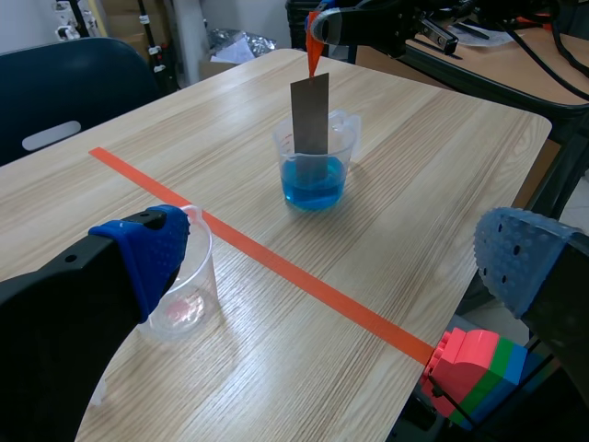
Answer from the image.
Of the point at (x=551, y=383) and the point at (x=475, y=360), the point at (x=475, y=360) is lower.
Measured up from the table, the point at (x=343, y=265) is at 0 cm.
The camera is 30 cm above the table.
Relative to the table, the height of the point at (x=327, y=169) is 7 cm.
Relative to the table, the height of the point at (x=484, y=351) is 5 cm.
